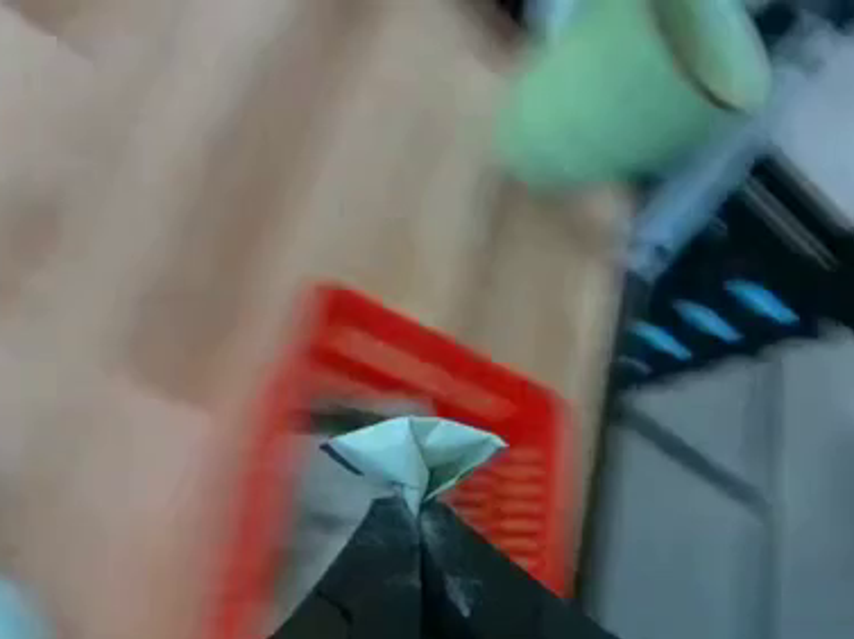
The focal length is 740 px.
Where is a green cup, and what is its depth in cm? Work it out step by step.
Location: (619, 89)
Opposite edges: (510, 95), (766, 95)
Span in pixels = 766 - 510 = 256 px
True span ~ 11.4 cm
Depth = focal length * true span / span in pixels = 740 * 11.4 / 256 = 33.0 cm
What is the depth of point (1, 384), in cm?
22.6
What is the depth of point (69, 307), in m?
0.243
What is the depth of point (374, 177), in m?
0.332
